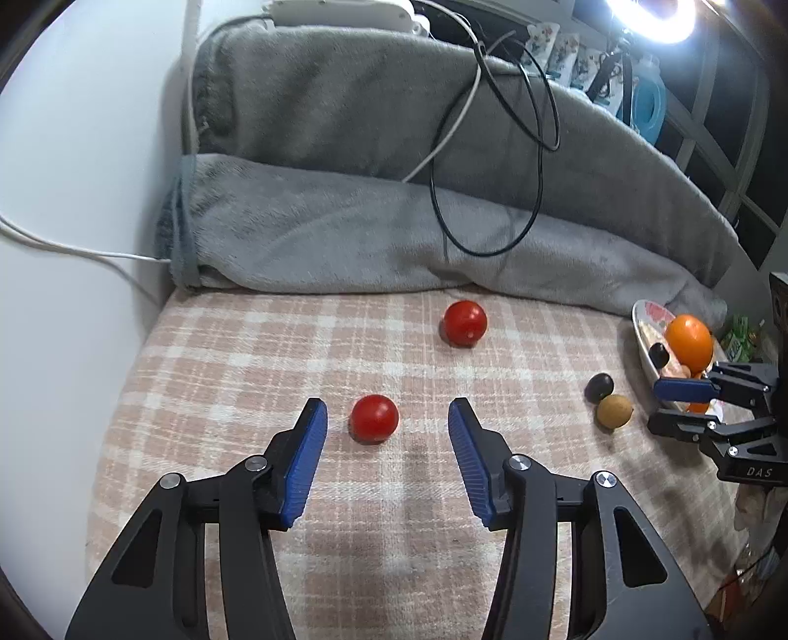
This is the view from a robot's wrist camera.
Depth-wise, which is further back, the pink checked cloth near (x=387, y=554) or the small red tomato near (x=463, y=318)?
Looks like the small red tomato.
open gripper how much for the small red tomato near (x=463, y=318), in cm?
3.2 centimeters
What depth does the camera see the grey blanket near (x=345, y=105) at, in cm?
18.7 centimeters.
